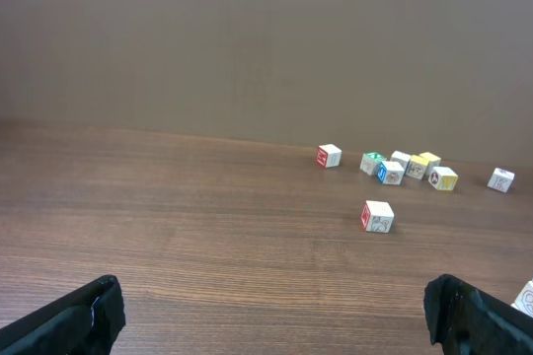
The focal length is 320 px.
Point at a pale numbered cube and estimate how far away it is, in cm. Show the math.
Pixel: (390, 169)
Edge pixels: (378, 172), (403, 173)
Span in the image = sqrt((403 - 378)**2 + (173 - 172)**2) = 25 px
Physical span ~ 4.0 cm
Depth = focal length * physical span / span in the image = 320 * 4.0 / 25 = 51.2 cm
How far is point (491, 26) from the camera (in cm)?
54.6
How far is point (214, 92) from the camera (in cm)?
58.6
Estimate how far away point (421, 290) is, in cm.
34.5
